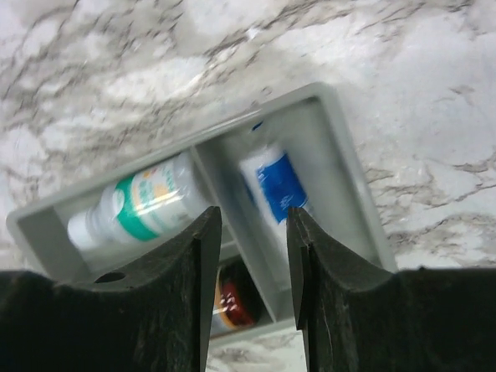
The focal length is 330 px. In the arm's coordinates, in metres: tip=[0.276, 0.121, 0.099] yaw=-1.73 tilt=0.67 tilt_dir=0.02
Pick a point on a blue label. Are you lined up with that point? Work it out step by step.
Blue label: pixel (281, 188)
Going straight down, the gripper lands at: (267, 184)
Error right in the image ~ 0.009 m
Error up in the image ~ -0.003 m
Image right, in the arm's axes = (cos(yaw), sin(yaw)) = (cos(-1.73), sin(-1.73)) = (-0.159, -0.987)
Image up, in the arm's axes = (-sin(yaw), cos(yaw)) = (0.987, -0.159)
Move = error right * image right + error up * image up = 0.009 * (-0.159, -0.987) + (-0.003) * (0.987, -0.159) = (-0.004, -0.008) m
Target = tip + move = (0.276, 0.121) + (-0.004, -0.008) = (0.272, 0.113) m
Distance to move = sqrt((-0.004)**2 + (-0.008)**2) = 0.009 m
Lined up (within 0.02 m)? 0.009 < 0.02, so yes
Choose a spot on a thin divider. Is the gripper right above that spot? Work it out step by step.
Thin divider: pixel (255, 260)
Going straight down, the gripper lands at: (267, 184)
Error right in the image ~ -0.010 m
Error up in the image ~ -0.058 m
Image right, in the arm's axes = (cos(yaw), sin(yaw)) = (cos(-1.73), sin(-1.73)) = (-0.159, -0.987)
Image up, in the arm's axes = (-sin(yaw), cos(yaw)) = (0.987, -0.159)
Move = error right * image right + error up * image up = -0.010 * (-0.159, -0.987) + (-0.058) * (0.987, -0.159) = (-0.056, 0.019) m
Target = tip + move = (0.276, 0.121) + (-0.056, 0.019) = (0.220, 0.140) m
Distance to move = sqrt((-0.056)**2 + 0.019**2) = 0.059 m
Lined up (within 0.02 m)? 0.059 >= 0.02, so no
